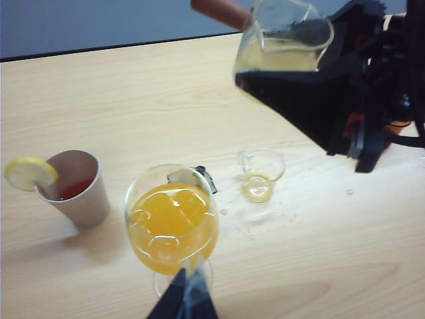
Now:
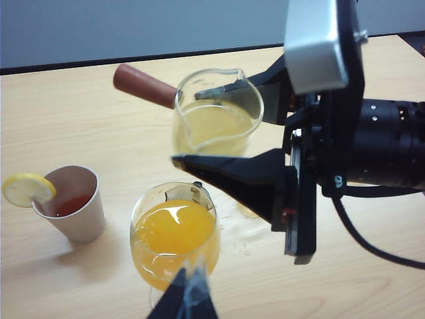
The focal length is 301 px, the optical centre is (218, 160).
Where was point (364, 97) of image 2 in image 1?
hidden
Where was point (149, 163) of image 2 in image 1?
[153, 148]
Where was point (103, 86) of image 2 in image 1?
[108, 70]
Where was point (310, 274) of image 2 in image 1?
[316, 258]
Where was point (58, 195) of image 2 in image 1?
[61, 179]
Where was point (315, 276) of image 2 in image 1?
[320, 260]
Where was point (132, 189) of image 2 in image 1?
[136, 173]
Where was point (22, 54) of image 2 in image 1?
[31, 41]
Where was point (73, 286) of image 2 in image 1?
[78, 269]
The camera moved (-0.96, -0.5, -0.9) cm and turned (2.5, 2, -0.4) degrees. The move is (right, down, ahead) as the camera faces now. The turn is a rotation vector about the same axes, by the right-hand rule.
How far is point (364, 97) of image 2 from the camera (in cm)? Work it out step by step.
In image 1: hidden, so can't triangulate
Depth: about 66.8 cm
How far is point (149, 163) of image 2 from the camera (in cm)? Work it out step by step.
In image 1: (153, 148)
Lens distortion: small
Without the rotation = (153, 148) rotated by (-2.5, -2, 0.4) degrees = (142, 161)
Shift in x = 142 - 149 = -7 px, too small to triangulate
Depth: about 51.2 cm
